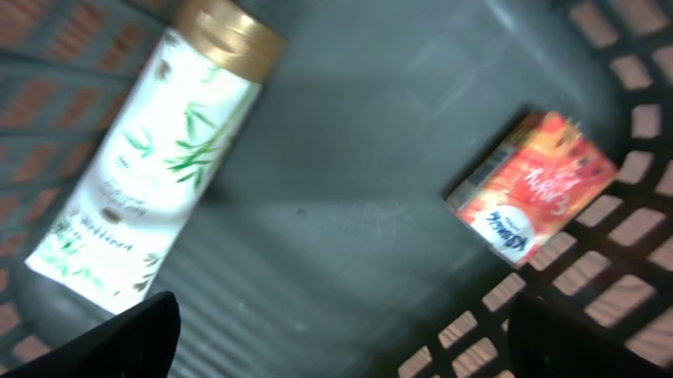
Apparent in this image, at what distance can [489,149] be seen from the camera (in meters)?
0.208

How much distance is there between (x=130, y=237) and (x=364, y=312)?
157 millimetres

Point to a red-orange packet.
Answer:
[534,200]

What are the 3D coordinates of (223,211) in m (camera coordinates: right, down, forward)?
(-0.075, 0.014, 0.224)

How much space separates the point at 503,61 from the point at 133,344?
0.705 feet

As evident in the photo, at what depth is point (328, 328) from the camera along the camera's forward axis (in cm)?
24.7

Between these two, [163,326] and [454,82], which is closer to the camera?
[163,326]

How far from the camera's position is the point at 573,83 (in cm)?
19.4

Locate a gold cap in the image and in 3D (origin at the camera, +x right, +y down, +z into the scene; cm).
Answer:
(229, 38), at (-4.9, -6.9, 15.4)

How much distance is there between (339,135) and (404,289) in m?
0.114

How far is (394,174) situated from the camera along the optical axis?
214 mm

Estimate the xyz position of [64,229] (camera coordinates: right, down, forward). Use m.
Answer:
(-0.162, 0.023, 0.200)

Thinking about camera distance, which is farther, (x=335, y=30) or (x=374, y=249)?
(x=374, y=249)

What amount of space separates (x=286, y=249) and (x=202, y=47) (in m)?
0.132

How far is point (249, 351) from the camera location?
254 mm

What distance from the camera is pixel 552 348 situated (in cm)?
7.3

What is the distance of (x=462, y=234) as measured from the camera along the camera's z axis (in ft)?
0.729

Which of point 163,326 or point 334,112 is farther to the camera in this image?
point 334,112

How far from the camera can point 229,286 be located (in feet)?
0.781
